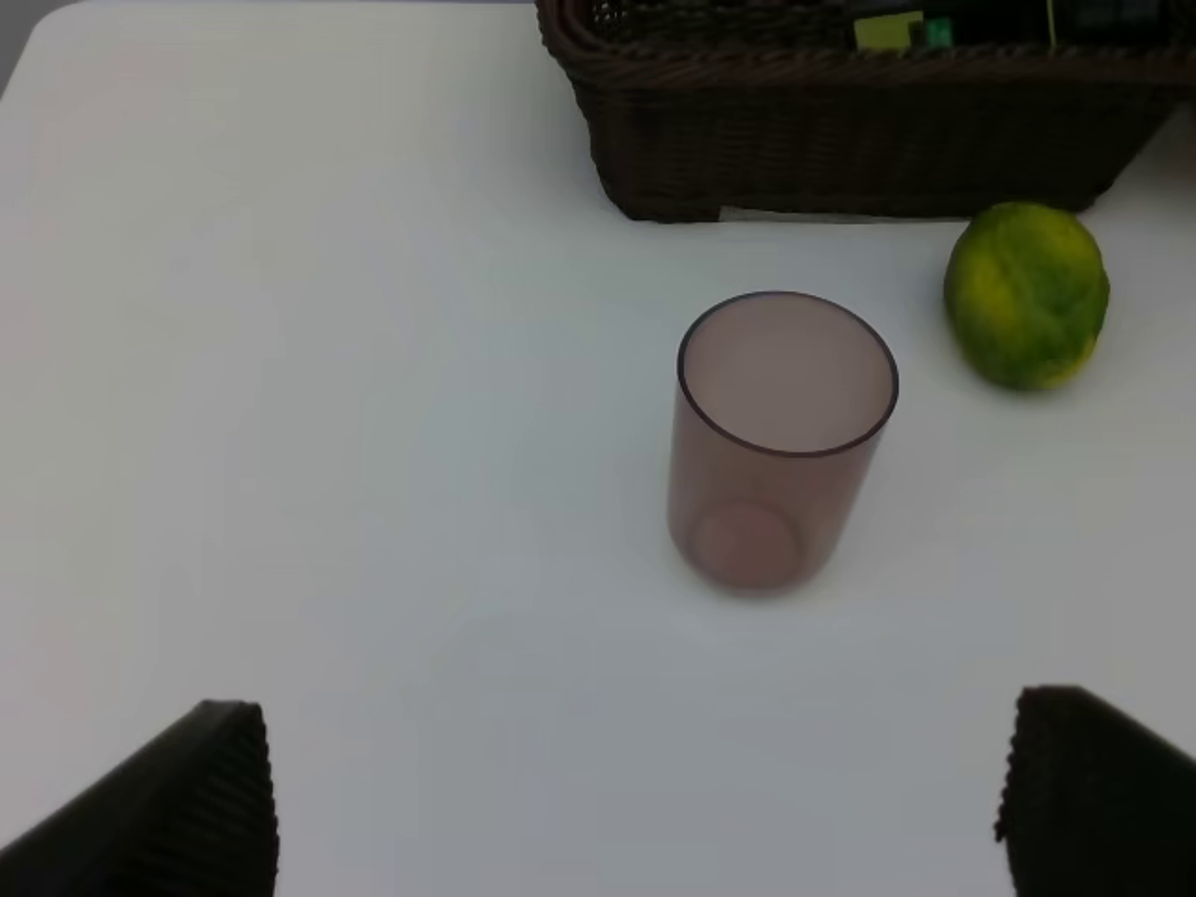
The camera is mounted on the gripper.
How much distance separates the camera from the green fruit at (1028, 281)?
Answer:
About 43.0 centimeters
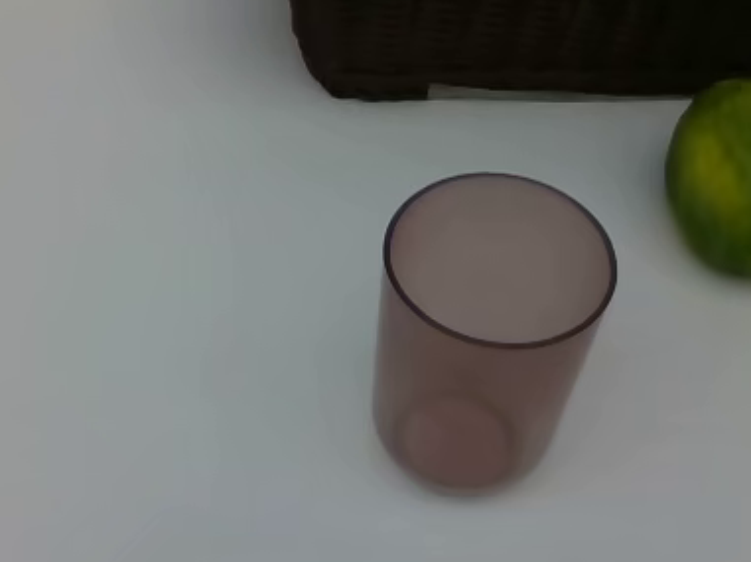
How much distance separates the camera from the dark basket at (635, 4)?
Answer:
About 47.5 centimeters
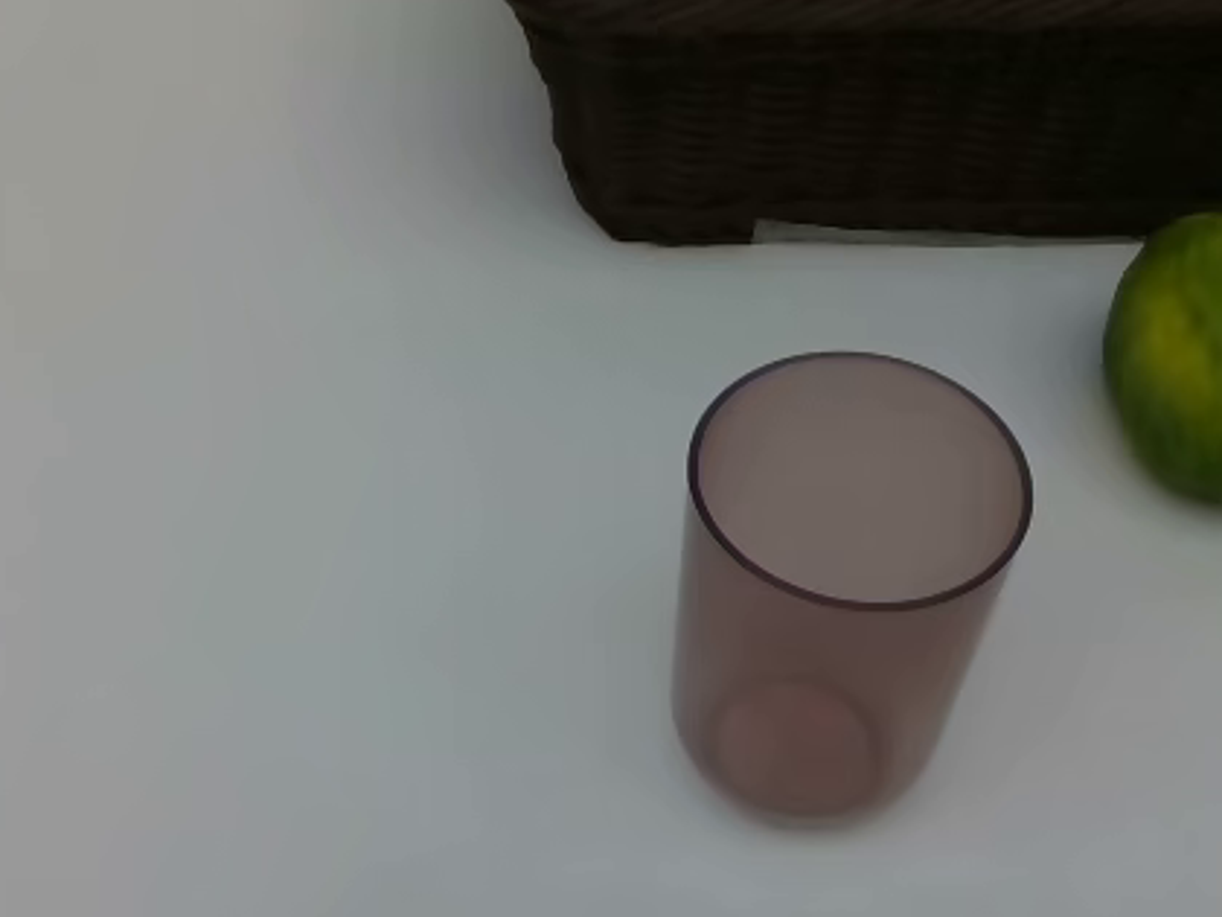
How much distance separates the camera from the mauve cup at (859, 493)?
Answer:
About 36.8 centimeters
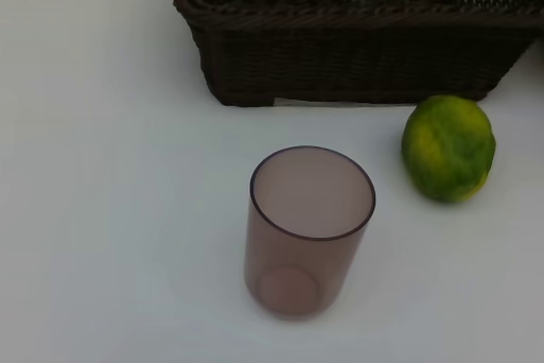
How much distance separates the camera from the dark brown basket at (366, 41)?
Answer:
About 46.2 centimeters
